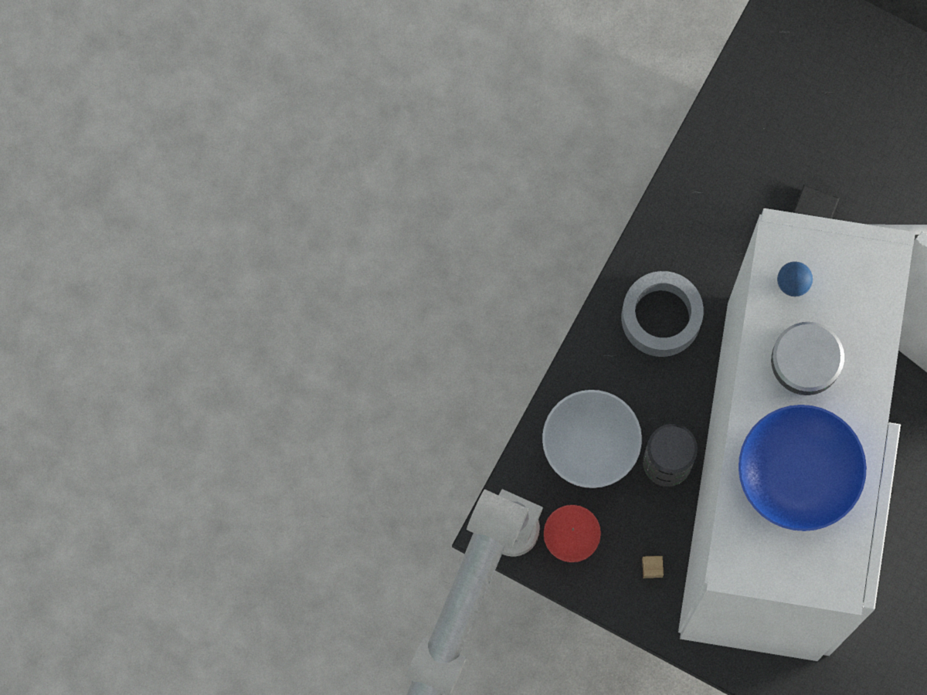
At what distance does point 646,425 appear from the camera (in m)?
4.624

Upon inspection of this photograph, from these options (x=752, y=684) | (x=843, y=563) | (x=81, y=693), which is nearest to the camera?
(x=843, y=563)

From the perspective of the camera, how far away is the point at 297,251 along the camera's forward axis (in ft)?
18.274

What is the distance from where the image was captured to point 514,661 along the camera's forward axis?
5.439m

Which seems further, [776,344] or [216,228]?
[216,228]

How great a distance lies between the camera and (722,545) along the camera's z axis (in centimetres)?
406.8

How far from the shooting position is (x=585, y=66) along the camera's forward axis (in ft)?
18.472

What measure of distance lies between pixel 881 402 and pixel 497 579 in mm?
1466

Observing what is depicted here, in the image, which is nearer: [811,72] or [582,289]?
[811,72]

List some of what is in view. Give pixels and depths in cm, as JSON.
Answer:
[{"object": "can", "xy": [807, 358], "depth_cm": 407.7}]

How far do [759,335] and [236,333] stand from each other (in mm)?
1600

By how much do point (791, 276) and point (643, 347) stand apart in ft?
1.802

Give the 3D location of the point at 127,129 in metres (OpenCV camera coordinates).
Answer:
(-0.553, -0.359, 5.610)

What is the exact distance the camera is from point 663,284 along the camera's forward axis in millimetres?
4623

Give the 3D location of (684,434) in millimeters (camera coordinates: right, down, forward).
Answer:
(292, 114, 4498)

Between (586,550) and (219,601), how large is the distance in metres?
1.086

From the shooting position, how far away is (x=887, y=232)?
414.2 centimetres

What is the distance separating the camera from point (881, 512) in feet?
13.372
